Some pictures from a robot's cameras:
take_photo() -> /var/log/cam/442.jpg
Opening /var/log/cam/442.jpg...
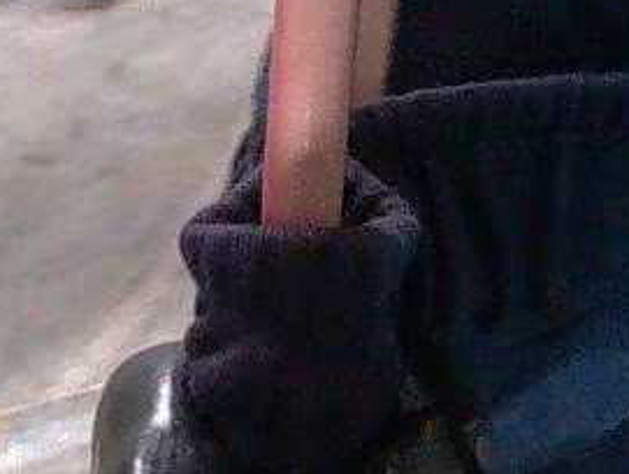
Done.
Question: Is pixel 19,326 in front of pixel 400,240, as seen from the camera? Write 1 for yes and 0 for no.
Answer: 0

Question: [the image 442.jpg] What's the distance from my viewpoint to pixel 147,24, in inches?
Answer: 29.7

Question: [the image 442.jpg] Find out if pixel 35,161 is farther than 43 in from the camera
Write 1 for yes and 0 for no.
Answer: 0

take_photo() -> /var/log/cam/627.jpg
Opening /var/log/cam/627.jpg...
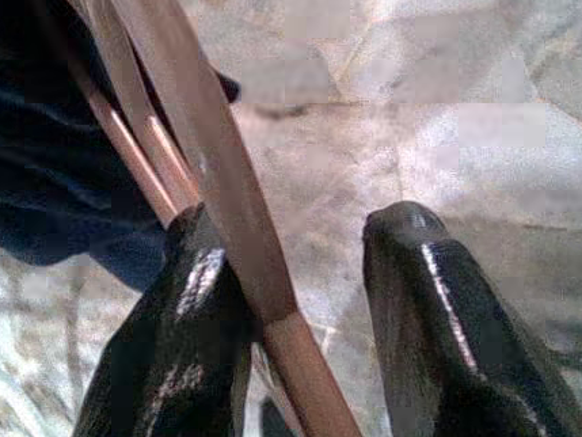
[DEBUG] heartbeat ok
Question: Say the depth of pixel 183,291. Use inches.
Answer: 2.7

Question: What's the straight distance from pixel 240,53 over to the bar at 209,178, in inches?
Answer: 34.0

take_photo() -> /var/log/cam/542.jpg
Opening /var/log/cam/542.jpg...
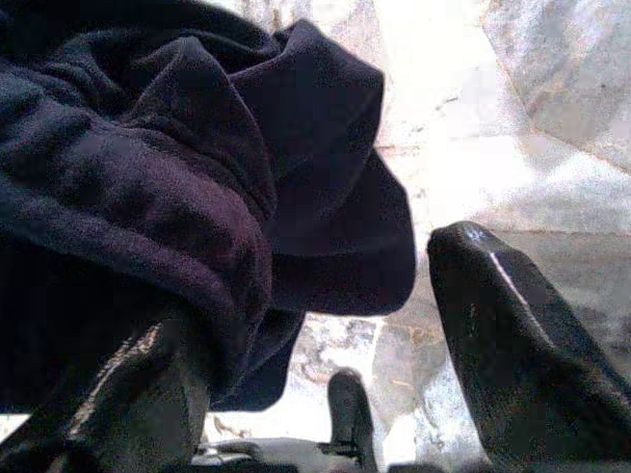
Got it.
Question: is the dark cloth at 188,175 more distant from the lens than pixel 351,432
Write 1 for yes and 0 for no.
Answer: 0

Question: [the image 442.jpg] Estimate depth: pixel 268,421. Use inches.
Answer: 2.7

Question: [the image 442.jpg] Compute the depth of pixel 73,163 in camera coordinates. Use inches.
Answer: 28.8

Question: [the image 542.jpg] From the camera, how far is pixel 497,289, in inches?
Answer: 2.7

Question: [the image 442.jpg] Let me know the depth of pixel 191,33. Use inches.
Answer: 29.6

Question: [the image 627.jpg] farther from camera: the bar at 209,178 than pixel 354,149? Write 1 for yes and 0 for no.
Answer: 0

